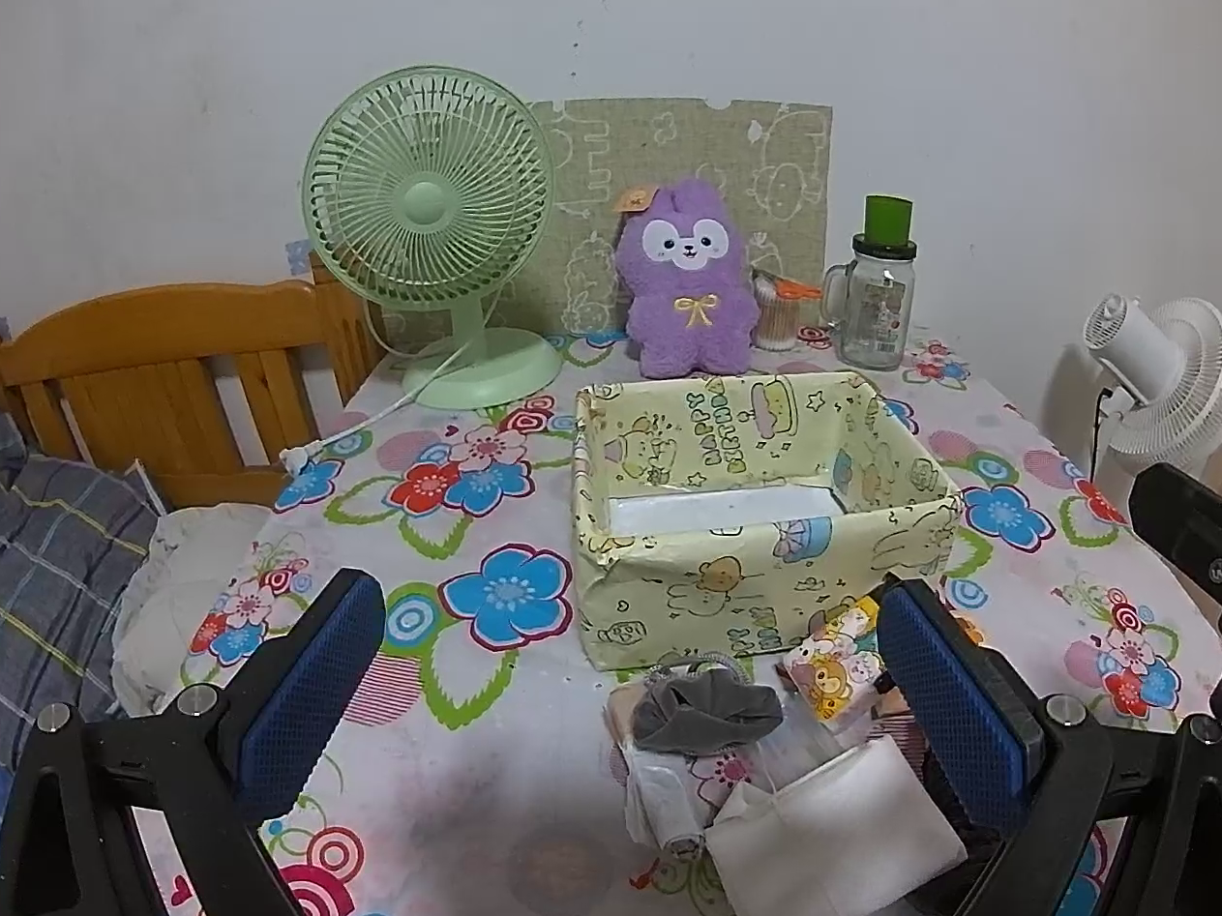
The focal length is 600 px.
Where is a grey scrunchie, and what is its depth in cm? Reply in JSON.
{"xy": [703, 714], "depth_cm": 21.9}
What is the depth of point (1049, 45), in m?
0.558
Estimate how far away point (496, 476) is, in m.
0.465
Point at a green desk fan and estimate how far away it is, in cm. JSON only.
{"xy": [436, 232], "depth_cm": 45.3}
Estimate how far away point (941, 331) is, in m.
0.756
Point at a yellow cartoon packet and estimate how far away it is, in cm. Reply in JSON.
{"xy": [832, 662], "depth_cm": 25.6}
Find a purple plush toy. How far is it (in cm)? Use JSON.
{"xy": [691, 284], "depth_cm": 59.5}
